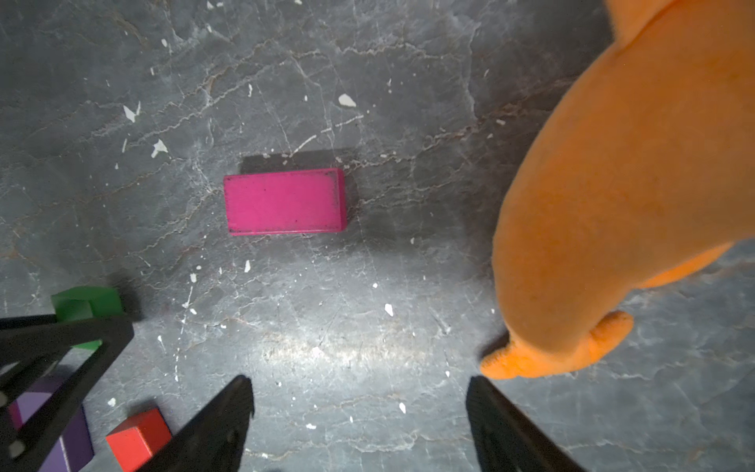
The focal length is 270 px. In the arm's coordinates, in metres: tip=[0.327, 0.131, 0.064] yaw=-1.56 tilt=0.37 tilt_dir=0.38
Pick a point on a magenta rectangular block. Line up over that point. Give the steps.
Magenta rectangular block: pixel (279, 202)
Spot straight below the gripper: (381, 320)
Offset right in the picture ~ -0.049 m
Offset up in the picture ~ 0.061 m
Picture right, in the arm's axes = (cos(yaw), sin(yaw)) = (cos(-1.56), sin(-1.56)) = (0.011, -1.000)
Picture up, in the arm's axes = (-sin(yaw), cos(yaw)) = (1.000, 0.011)
Move = offset right * picture right + offset up * picture up = -0.049 * (0.011, -1.000) + 0.061 * (1.000, 0.011) = (0.060, 0.050) m
New position = tip + move = (0.327, 0.131) + (0.060, 0.050) = (0.387, 0.181) m
Length of the move = sqrt(0.060**2 + 0.050**2) = 0.078 m
Lined up to begin with (within 0.02 m)? 0.078 >= 0.02, so no
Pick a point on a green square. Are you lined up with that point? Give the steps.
Green square: pixel (82, 302)
Spot straight below the gripper: (381, 320)
Offset right in the picture ~ -0.159 m
Offset up in the picture ~ 0.010 m
Picture right, in the arm's axes = (cos(yaw), sin(yaw)) = (cos(-1.56), sin(-1.56)) = (0.011, -1.000)
Picture up, in the arm's axes = (-sin(yaw), cos(yaw)) = (1.000, 0.011)
Move = offset right * picture right + offset up * picture up = -0.159 * (0.011, -1.000) + 0.010 * (1.000, 0.011) = (0.008, 0.159) m
New position = tip + move = (0.327, 0.131) + (0.008, 0.159) = (0.335, 0.290) m
Length of the move = sqrt(0.008**2 + 0.159**2) = 0.159 m
Lined up (within 0.02 m)? 0.159 >= 0.02, so no
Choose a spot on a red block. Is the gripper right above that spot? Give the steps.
Red block: pixel (140, 435)
Spot straight below the gripper: (381, 320)
Offset right in the picture ~ -0.150 m
Offset up in the picture ~ -0.076 m
Picture right, in the arm's axes = (cos(yaw), sin(yaw)) = (cos(-1.56), sin(-1.56)) = (0.011, -1.000)
Picture up, in the arm's axes = (-sin(yaw), cos(yaw)) = (1.000, 0.011)
Move = offset right * picture right + offset up * picture up = -0.150 * (0.011, -1.000) + (-0.076) * (1.000, 0.011) = (-0.078, 0.149) m
New position = tip + move = (0.327, 0.131) + (-0.078, 0.149) = (0.249, 0.280) m
Length of the move = sqrt((-0.078)**2 + 0.149**2) = 0.168 m
Lined up (within 0.02 m)? 0.168 >= 0.02, so no
